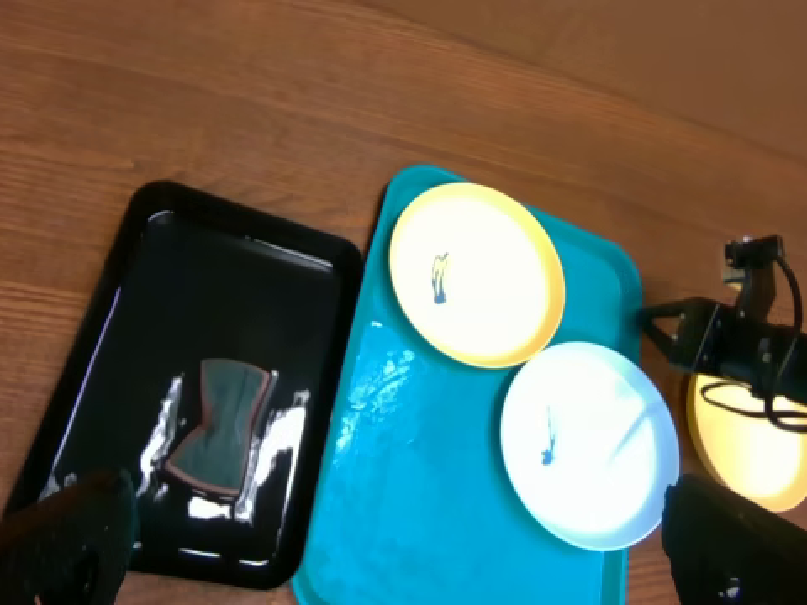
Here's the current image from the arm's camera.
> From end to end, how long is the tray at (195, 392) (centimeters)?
28 cm
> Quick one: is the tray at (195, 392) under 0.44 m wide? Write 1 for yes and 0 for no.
1
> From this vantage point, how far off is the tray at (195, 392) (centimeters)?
42 cm
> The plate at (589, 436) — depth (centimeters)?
53 cm
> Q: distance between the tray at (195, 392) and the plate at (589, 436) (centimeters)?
36 cm
